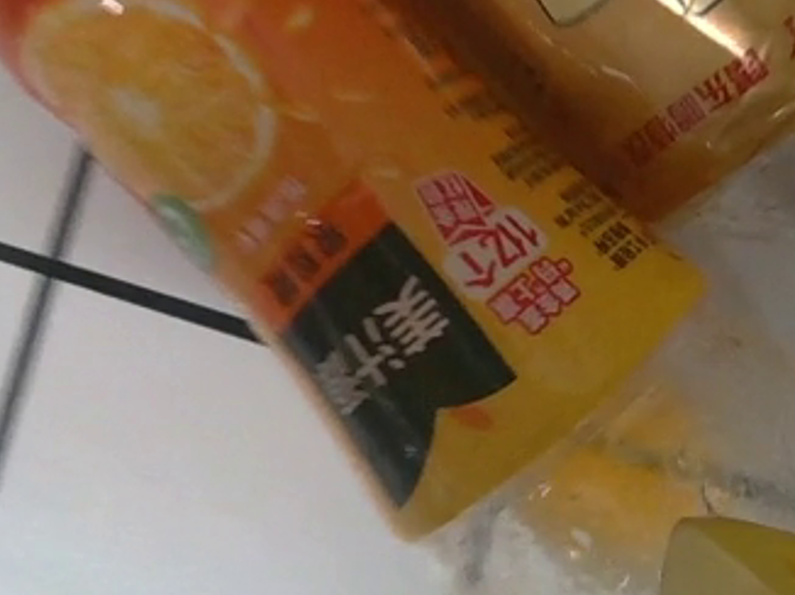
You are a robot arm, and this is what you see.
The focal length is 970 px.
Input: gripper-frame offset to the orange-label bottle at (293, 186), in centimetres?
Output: 0.1 centimetres right, 1.5 centimetres up, 5.8 centimetres forward
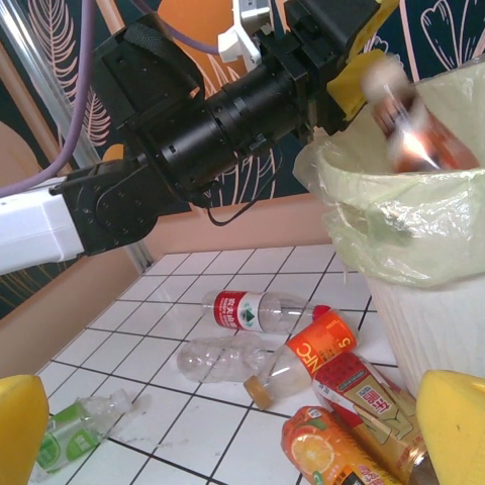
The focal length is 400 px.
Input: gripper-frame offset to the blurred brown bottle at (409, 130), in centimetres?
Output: 13.3 centimetres right, 1.9 centimetres up, 22.7 centimetres forward
